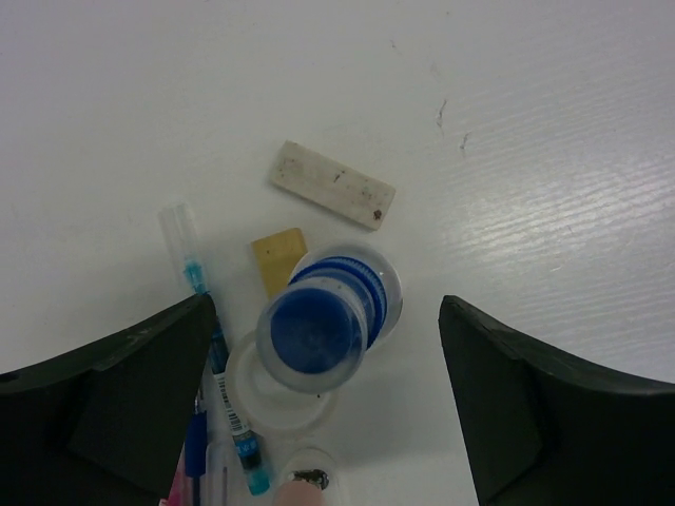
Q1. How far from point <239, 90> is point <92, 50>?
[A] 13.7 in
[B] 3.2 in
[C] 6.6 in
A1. B

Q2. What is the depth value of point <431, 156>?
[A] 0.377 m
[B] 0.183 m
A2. B

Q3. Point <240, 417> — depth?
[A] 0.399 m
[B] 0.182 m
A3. B

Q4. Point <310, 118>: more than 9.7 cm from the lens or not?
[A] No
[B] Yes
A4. B

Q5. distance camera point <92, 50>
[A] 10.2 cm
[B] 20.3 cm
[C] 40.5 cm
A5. B

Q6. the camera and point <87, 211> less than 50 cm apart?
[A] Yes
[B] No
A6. A

